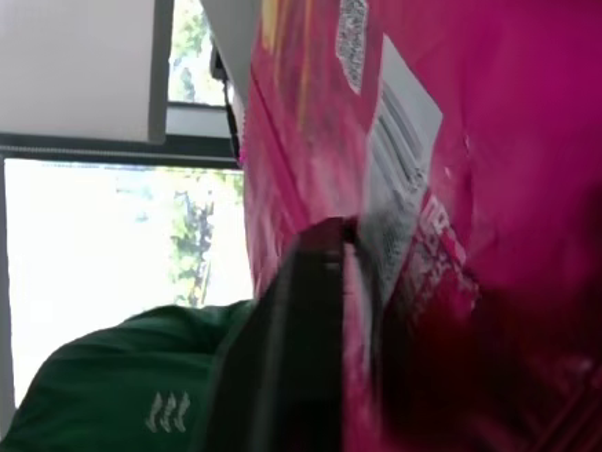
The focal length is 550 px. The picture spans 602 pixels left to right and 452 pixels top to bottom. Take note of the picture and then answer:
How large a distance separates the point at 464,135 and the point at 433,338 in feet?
0.091

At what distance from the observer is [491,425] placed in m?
0.065

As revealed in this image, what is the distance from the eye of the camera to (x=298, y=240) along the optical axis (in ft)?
0.268

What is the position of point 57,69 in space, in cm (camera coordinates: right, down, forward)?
(-42.6, -27.5, 95.8)

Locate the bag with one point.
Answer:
(558, 204)

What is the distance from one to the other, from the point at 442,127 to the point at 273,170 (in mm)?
89

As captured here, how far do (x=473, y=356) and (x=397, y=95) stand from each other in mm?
40

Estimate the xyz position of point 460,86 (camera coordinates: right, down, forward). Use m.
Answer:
(0.020, -0.017, 0.065)

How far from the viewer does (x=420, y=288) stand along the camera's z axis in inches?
2.98

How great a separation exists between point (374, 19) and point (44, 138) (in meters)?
1.080

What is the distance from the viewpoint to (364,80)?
3.77 inches

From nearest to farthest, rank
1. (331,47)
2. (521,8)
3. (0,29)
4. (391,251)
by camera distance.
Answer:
(521,8) → (391,251) → (331,47) → (0,29)

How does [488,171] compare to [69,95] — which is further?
[69,95]

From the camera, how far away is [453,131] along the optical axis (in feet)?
0.218

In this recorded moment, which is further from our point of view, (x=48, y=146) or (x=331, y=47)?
(x=48, y=146)

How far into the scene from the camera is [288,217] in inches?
5.52

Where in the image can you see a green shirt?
(119, 423)

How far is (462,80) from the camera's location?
0.211ft

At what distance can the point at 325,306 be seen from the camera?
0.220ft
